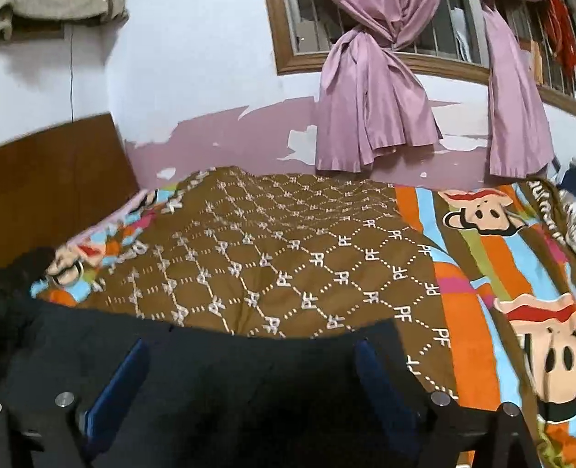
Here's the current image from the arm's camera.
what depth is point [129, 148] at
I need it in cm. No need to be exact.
129 cm
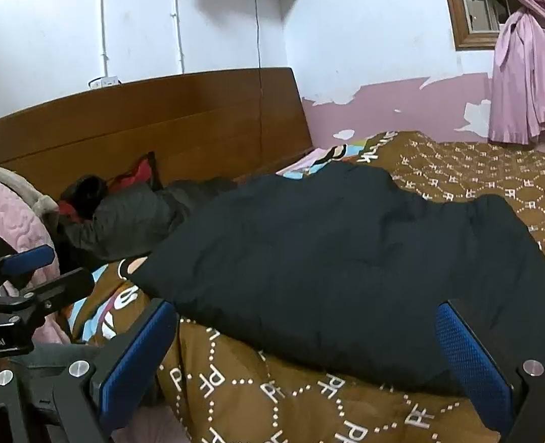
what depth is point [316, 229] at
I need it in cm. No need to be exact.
34 cm
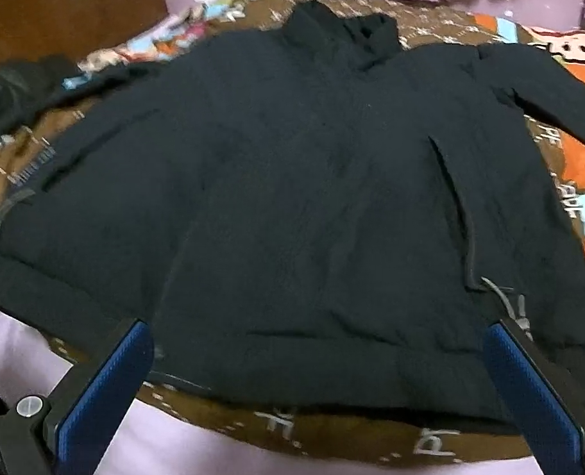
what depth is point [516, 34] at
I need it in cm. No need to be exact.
91 cm
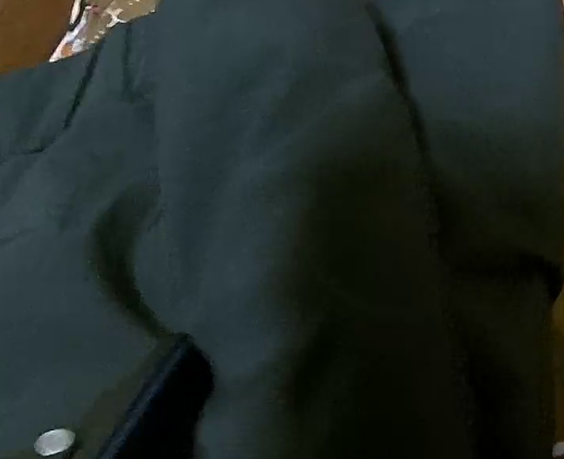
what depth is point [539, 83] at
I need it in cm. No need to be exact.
12 cm
